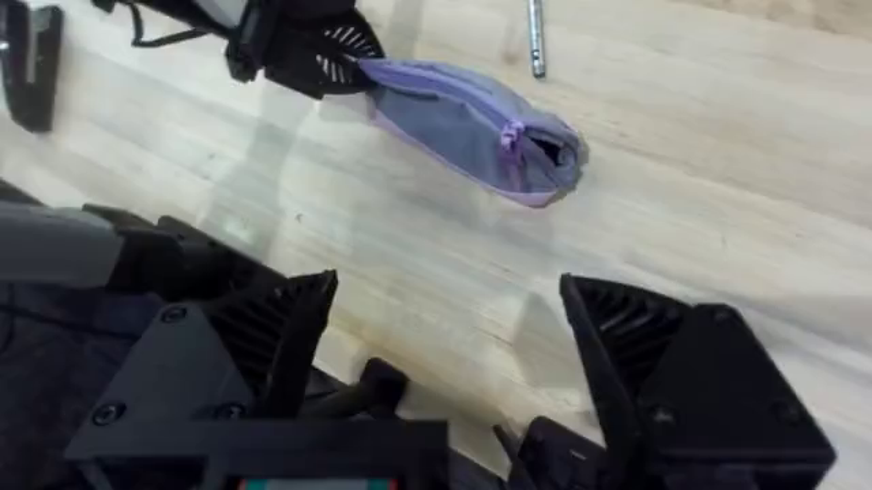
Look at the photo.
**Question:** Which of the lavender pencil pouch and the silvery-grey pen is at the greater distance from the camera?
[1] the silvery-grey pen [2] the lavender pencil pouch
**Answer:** [1]

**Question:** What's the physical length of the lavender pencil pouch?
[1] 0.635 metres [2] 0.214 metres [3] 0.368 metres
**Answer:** [2]

